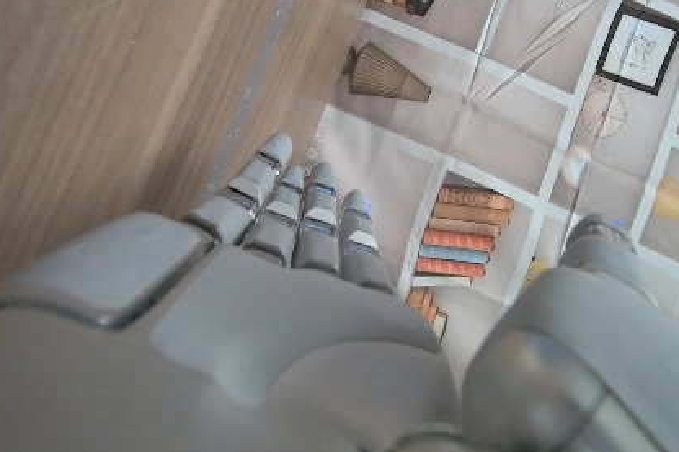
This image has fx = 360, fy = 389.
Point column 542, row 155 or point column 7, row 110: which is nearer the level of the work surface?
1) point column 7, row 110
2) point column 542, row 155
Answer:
1)
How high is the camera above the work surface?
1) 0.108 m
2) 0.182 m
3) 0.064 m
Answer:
1)
